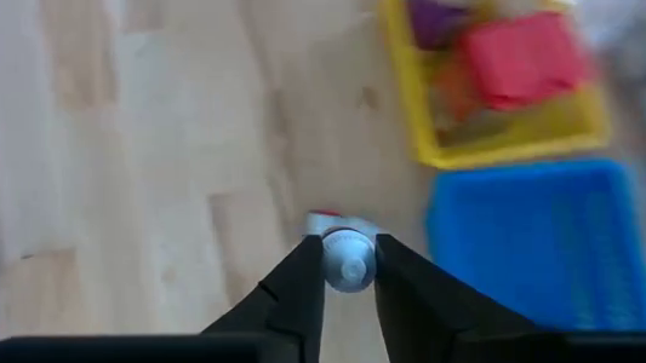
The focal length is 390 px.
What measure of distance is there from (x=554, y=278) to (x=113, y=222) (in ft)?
0.97

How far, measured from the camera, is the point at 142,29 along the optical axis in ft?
0.92

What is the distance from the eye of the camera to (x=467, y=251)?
26.7cm

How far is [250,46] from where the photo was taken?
28.5 cm

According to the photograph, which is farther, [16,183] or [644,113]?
[644,113]

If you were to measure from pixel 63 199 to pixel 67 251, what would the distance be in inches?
1.34

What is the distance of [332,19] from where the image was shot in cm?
29.4

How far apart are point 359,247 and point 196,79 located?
0.719ft

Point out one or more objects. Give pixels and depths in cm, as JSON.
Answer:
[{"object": "small white-capped bottle", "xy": [349, 265], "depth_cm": 9.8}, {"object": "blue tray", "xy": [539, 254], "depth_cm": 27.0}]

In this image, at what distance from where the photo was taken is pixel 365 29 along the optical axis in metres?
0.29

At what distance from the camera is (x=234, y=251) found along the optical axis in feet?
0.84

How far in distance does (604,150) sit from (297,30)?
0.802 feet

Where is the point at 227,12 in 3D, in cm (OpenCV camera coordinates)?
(-7.0, -12.3, 28.8)

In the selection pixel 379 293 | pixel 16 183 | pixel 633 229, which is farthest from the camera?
pixel 16 183

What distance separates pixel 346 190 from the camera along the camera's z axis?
27.0 centimetres

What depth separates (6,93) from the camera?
0.861 ft

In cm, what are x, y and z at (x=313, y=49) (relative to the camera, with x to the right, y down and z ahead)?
(-0.7, -9.6, 28.8)

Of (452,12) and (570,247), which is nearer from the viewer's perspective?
(452,12)
